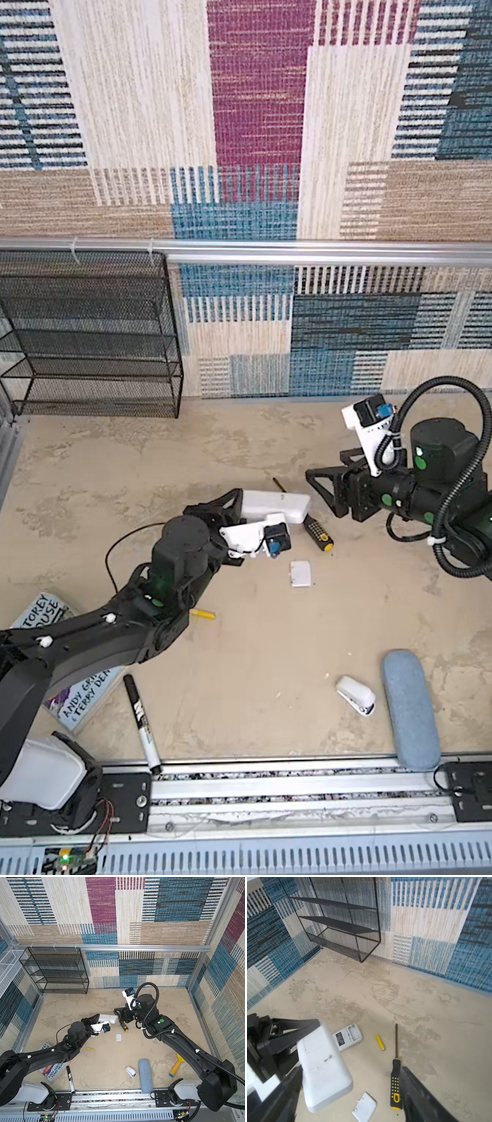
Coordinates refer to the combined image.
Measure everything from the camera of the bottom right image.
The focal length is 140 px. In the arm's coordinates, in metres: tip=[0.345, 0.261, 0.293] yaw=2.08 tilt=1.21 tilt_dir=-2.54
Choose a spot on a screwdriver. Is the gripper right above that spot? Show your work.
Screwdriver: pixel (395, 1080)
Where the gripper would land: (378, 1112)
Error right in the image ≈ 0.045 m
Error up in the image ≈ 0.049 m
Image right, in the arm's axes = (cos(yaw), sin(yaw)) = (cos(2.08), sin(2.08)) = (-0.487, 0.873)
Image up, in the arm's axes = (-sin(yaw), cos(yaw)) = (-0.873, -0.487)
Move = error right * image right + error up * image up = 0.045 * (-0.487, 0.873) + 0.049 * (-0.873, -0.487) = (-0.065, 0.015) m
New position = tip + move = (0.345, 0.261) + (-0.065, 0.015) = (0.280, 0.276) m
Length of the move = sqrt((-0.065)^2 + 0.015^2) = 0.067 m
Lined up (within 0.02 m)? 0.067 >= 0.02, so no
